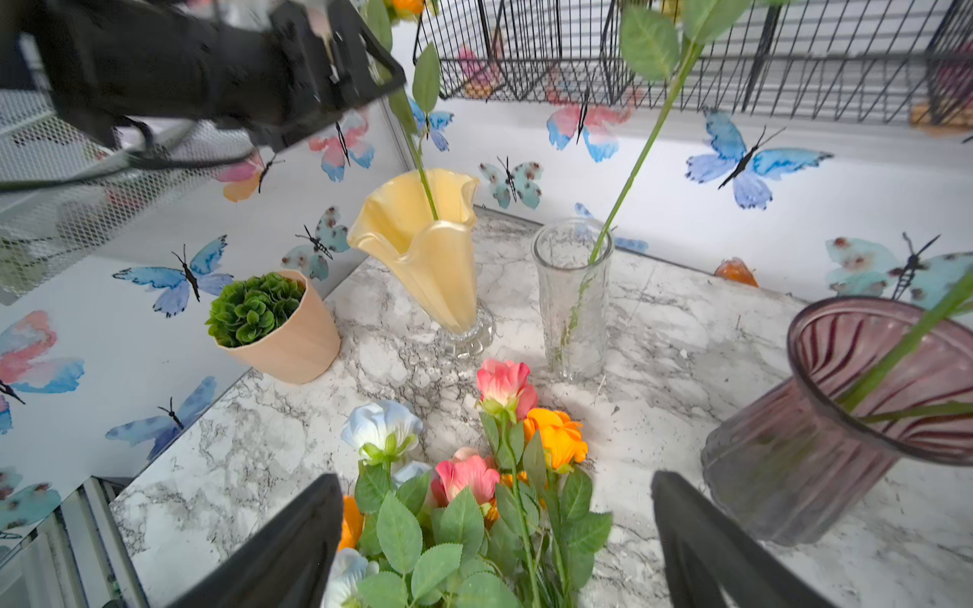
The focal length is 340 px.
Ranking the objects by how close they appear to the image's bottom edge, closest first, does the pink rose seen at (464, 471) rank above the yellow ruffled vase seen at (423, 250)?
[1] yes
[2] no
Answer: [1] yes
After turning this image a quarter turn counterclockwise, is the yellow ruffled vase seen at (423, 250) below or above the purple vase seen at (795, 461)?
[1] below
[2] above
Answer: [1] below
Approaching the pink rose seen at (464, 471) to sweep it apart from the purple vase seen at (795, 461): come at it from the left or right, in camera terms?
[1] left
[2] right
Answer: [2] right
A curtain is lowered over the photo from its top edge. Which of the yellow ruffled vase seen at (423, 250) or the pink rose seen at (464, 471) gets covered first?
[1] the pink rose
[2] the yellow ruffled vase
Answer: [2] the yellow ruffled vase
